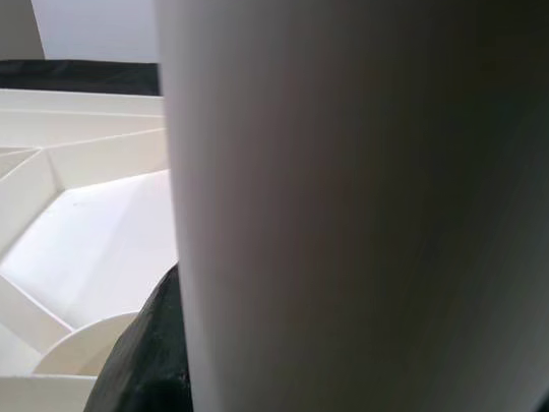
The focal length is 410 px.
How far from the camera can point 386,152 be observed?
0.149 feet

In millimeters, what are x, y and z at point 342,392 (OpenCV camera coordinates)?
(10, 27, 59)

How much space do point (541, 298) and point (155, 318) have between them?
0.057 meters

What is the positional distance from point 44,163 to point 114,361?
0.224 m

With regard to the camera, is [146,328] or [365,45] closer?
[365,45]

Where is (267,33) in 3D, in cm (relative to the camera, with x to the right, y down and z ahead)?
(-0.1, -2.0, 4.6)

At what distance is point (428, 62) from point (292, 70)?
0.015 m

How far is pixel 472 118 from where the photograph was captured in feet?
0.143

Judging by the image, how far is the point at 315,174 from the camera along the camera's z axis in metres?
0.048

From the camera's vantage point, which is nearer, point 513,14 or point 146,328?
point 513,14

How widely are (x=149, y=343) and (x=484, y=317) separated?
4.9 centimetres

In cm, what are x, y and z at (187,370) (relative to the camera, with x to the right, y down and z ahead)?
(-1.3, 2.5, 6.2)

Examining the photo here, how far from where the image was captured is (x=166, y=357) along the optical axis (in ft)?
0.202

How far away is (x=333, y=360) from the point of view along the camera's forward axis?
0.057 meters

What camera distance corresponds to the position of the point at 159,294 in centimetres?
7.4

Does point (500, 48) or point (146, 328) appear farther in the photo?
point (146, 328)

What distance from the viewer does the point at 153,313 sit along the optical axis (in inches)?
2.64

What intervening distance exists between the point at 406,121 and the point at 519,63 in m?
0.012

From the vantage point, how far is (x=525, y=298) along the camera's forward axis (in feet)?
0.177

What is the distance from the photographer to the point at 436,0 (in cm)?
4.1
